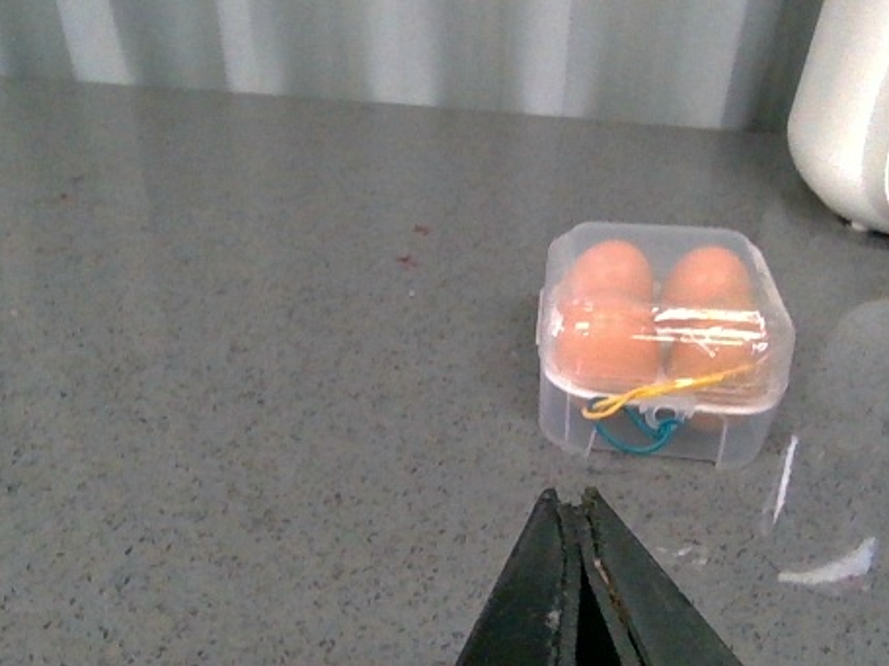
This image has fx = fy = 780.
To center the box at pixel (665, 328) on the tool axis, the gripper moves 2.4 in right and 3.0 in down.
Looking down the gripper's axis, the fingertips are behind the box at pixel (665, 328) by 7.6 in.
